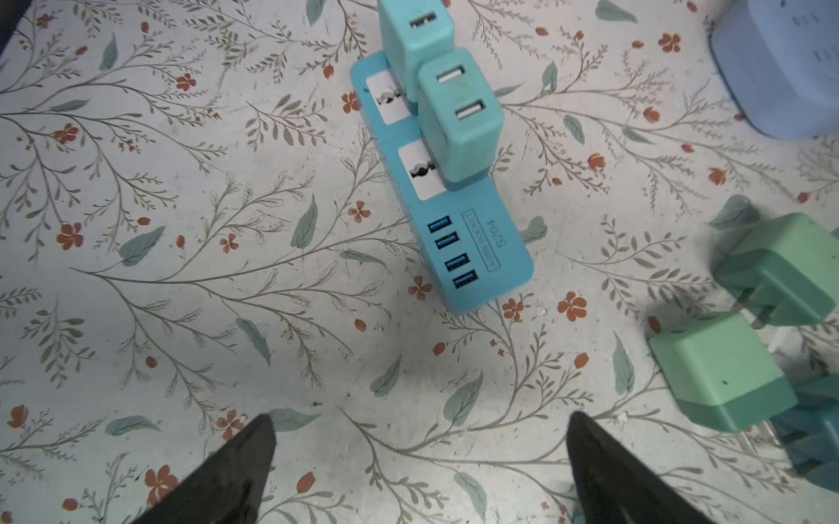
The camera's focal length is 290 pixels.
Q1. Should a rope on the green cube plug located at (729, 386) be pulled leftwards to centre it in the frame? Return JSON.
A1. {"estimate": "yes"}

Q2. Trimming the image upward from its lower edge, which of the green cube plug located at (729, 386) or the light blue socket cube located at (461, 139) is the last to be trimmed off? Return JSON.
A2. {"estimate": "the light blue socket cube"}

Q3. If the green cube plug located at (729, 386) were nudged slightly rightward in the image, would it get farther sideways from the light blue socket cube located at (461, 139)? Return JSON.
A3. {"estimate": "yes"}

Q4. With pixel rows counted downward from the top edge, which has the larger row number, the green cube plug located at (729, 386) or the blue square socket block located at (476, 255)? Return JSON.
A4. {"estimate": "the green cube plug"}

